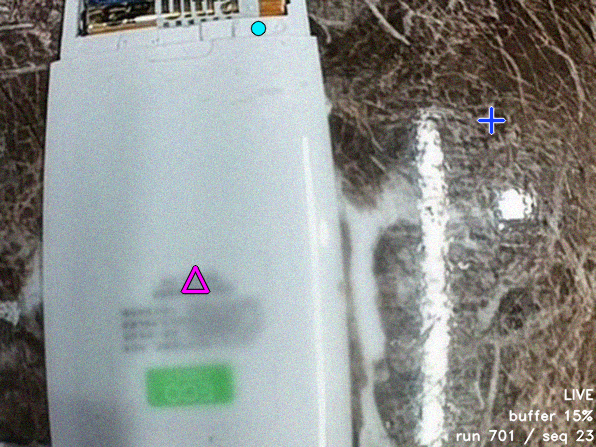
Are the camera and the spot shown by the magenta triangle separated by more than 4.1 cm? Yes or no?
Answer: yes
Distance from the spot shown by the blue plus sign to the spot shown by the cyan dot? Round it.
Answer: around 6 cm
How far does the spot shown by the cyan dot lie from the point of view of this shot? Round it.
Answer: around 10 cm
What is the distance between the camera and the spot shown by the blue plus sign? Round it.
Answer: around 11 cm
